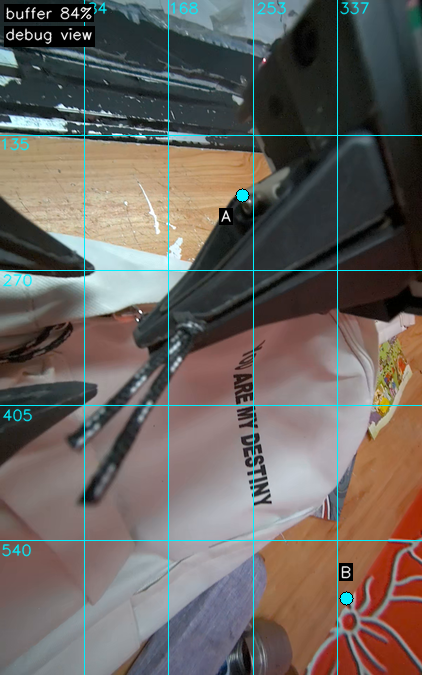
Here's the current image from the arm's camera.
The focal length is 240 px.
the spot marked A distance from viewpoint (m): 0.095
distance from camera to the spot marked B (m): 0.387
